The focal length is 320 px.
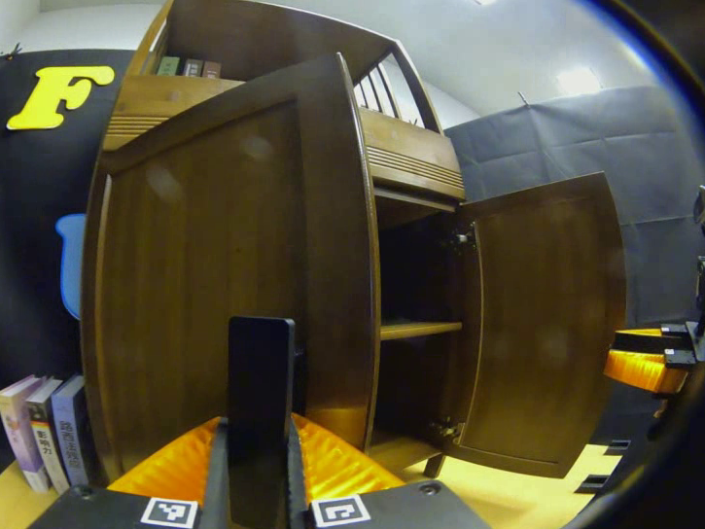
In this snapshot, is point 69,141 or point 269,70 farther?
point 269,70

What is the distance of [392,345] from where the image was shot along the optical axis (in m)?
0.698

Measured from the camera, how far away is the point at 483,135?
4.249ft

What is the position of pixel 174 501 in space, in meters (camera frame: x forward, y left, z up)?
(0.050, 0.039, -0.073)

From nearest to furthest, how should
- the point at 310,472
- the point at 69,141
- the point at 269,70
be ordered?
the point at 310,472 → the point at 69,141 → the point at 269,70

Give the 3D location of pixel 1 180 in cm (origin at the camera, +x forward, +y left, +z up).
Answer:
(36.6, 83.2, 27.3)

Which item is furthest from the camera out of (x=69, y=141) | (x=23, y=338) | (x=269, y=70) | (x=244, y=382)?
(x=269, y=70)

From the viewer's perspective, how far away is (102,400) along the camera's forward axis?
0.219 metres

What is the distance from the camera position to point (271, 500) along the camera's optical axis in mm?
91

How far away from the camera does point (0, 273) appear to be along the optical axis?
36.9 centimetres

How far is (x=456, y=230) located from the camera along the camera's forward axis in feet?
1.823

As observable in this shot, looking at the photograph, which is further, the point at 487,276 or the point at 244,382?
the point at 487,276

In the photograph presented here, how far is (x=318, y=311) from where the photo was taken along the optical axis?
0.505 ft

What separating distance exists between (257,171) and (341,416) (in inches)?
6.43

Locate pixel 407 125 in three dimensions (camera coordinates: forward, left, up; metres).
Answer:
(0.510, -0.118, 0.276)

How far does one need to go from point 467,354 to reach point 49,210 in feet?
3.241

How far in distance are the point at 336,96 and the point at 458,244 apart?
0.442 meters

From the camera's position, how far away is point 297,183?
0.532ft

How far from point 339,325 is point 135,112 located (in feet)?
1.214

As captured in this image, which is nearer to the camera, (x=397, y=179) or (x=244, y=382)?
(x=244, y=382)

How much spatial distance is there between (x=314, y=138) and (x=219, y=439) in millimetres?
173

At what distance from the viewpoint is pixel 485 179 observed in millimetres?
1306

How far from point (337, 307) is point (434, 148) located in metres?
0.493
